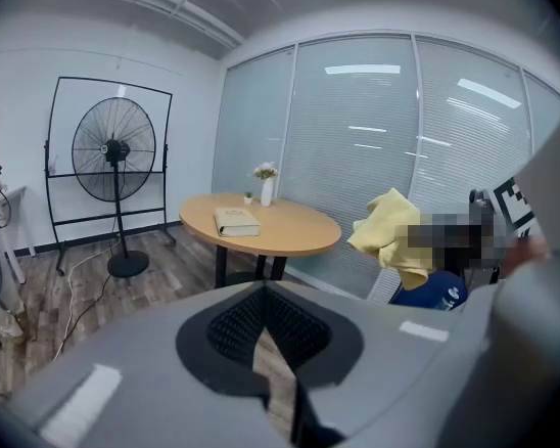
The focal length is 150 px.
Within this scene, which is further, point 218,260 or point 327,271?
point 327,271

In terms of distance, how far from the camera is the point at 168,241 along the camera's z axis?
1587 millimetres

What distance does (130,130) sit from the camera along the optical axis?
72.6 cm

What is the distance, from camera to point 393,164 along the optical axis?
0.955m

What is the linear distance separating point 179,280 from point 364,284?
157.2 centimetres

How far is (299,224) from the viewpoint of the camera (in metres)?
0.834

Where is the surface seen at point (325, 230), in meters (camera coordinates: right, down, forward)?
(0.242, 0.037, 0.816)

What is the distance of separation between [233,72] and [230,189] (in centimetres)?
170.1

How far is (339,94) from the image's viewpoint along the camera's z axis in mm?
1007

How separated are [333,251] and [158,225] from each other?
212.5 cm

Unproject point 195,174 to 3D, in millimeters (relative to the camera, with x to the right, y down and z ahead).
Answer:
(-1149, -666, 1851)

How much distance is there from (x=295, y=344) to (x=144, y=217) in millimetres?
2259

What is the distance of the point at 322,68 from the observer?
990 millimetres

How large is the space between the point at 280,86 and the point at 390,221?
174.3cm

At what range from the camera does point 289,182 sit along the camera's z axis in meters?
1.416

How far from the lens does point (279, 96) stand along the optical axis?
4.144 feet

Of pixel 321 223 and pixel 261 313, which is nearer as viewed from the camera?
pixel 261 313

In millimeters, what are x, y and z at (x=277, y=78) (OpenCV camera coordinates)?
(7, -1530, 1221)

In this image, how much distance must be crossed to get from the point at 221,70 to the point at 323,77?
64.69 inches

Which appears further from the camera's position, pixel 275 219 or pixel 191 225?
pixel 275 219

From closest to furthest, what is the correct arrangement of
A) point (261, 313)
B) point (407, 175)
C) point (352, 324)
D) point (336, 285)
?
point (352, 324)
point (261, 313)
point (407, 175)
point (336, 285)

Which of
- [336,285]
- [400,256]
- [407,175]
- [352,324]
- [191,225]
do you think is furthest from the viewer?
[336,285]

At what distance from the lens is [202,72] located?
1.366 meters
